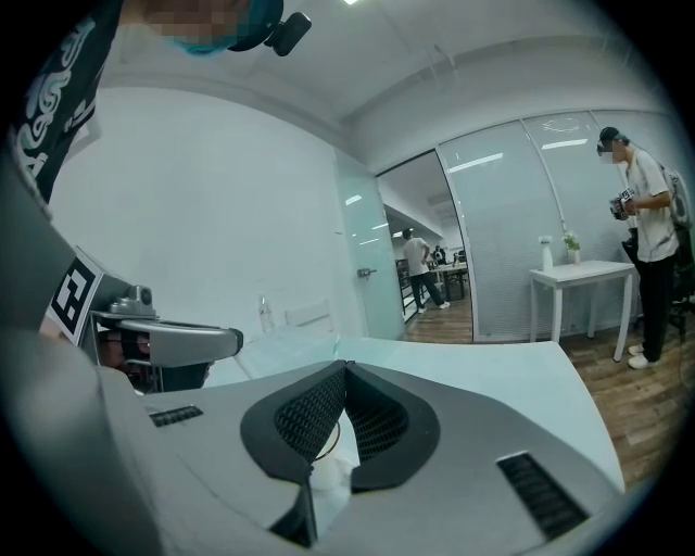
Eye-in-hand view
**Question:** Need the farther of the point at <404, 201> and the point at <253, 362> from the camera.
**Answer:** The more distant is the point at <404, 201>.

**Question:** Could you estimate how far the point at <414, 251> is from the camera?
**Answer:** Close to 3.0m.

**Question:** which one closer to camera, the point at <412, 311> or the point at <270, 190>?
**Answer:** The point at <270, 190>, it seems.

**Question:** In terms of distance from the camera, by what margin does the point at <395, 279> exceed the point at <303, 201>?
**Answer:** Approximately 0.8m.

